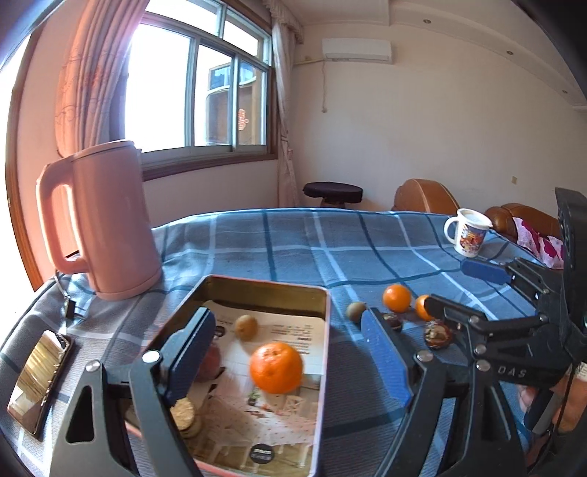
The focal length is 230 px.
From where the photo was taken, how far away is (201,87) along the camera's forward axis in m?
1.20

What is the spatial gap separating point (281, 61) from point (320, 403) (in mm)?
2533

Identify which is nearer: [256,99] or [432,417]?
[432,417]

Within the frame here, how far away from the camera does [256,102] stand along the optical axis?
1926mm

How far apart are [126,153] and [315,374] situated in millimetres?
359

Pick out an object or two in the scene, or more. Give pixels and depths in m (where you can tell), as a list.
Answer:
- purple fruit (207, 367): 0.160 m
- small brown fruit (246, 327): 0.223 m
- metal tin (264, 284): 0.251 m
- pink kettle (106, 220): 0.235 m
- phone (37, 382)

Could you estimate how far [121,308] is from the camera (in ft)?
0.81

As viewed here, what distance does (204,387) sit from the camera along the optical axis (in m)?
0.17

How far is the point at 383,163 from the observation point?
2.18 metres

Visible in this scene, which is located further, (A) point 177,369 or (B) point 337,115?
(B) point 337,115

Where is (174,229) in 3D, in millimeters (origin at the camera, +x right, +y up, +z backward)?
(-226, 44, -411)

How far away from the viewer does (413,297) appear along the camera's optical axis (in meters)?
0.30

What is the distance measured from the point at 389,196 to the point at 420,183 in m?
1.00

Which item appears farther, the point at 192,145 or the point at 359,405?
the point at 192,145

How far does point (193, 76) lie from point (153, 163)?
2.206ft

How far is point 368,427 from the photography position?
0.436 feet

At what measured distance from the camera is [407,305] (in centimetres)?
25.8

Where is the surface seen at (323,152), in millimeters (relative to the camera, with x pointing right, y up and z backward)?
(412, 1131, -2367)
